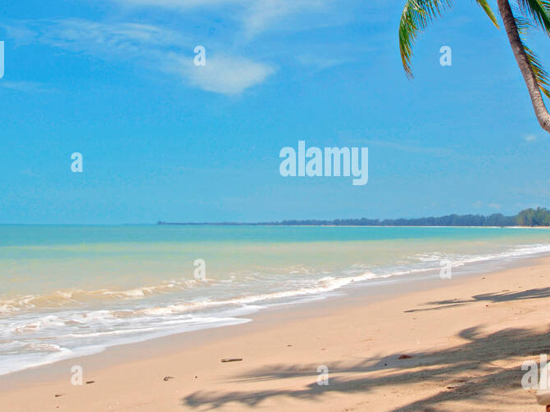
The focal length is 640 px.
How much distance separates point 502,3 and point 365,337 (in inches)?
250

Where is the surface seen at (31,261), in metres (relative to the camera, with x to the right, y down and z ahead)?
(-11.21, 2.59, 30.60)

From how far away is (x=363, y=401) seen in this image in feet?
18.1

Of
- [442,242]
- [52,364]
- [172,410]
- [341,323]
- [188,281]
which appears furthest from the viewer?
[442,242]

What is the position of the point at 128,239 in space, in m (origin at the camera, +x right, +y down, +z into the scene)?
(-16.02, 3.71, 71.92)

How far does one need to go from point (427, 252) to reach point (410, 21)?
2887cm

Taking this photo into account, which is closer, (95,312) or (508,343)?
(508,343)

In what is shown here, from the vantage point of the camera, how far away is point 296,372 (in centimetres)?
722

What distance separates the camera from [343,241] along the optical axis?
65173 millimetres

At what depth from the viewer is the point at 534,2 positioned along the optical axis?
11.9 meters

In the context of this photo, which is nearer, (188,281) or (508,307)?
(508,307)

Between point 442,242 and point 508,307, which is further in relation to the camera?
point 442,242

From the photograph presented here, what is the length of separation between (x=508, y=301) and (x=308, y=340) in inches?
169

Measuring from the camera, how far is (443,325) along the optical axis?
9399 mm

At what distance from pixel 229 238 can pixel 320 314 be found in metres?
64.8

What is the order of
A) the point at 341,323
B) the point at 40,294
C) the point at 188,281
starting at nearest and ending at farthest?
the point at 341,323 → the point at 40,294 → the point at 188,281

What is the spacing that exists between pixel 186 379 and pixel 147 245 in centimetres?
4720

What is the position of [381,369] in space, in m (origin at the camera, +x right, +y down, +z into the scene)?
(1.16, 1.77, 6.85)

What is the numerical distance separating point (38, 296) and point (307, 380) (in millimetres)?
11353

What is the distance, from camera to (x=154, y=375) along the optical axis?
7.74 metres

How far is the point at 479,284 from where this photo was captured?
16.8 m

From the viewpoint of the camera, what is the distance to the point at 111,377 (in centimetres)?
782

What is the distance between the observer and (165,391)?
6856 millimetres
